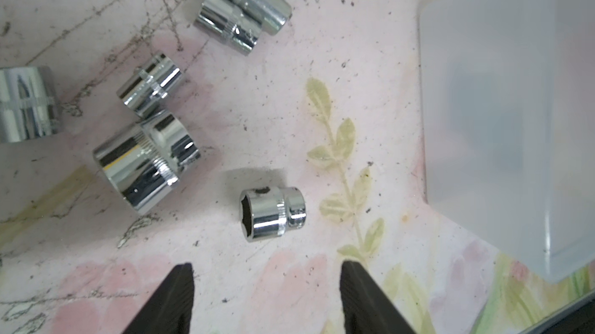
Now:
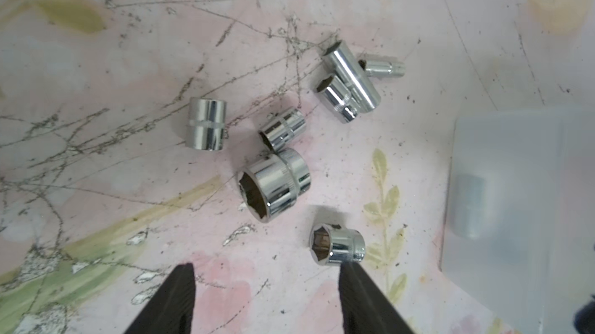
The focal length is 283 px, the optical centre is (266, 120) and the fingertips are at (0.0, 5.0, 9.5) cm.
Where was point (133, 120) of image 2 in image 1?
out of view
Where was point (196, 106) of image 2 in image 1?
out of view
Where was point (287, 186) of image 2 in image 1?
[152, 165]
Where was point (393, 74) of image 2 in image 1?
out of view
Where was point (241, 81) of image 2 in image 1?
[78, 33]
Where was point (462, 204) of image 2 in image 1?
[439, 119]
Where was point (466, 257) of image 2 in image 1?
[452, 183]
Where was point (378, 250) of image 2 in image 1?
[339, 200]
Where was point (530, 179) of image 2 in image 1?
[515, 65]
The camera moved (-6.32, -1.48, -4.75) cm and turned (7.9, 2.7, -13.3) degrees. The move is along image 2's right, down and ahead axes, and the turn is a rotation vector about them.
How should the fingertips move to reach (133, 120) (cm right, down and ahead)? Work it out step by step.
Match in image 1: out of view, so can't triangulate
Estimated depth ≈ 14.8 cm
Right of the camera = (x - centre x) × depth / focal length = (133 - 266) × 14.8 / 283 = -7.0 cm
Down from the camera = (y - centre y) × depth / focal length = (120 - 120) × 14.8 / 283 = 0.0 cm
From the fingertips = (right, down, depth) - fingertips = (-7.0, 0.0, 14.8) - (0.0, 5.0, 9.5) = (-7.0, -5.0, 5.3) cm
Is that point where the fingertips would close? no
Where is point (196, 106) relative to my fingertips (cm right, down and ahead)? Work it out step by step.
Match in image 1: out of view, so can't triangulate
Estimated depth ≈ 14.6 cm
Right of the camera = (x - centre x) × depth / focal length = (196 - 266) × 14.6 / 283 = -3.6 cm
Down from the camera = (y - centre y) × depth / focal length = (106 - 120) × 14.6 / 283 = -0.7 cm
From the fingertips = (right, down, depth) - fingertips = (-3.6, -0.7, 14.6) - (0.0, 5.0, 9.5) = (-3.6, -5.7, 5.1) cm
Is that point where the fingertips would close? no
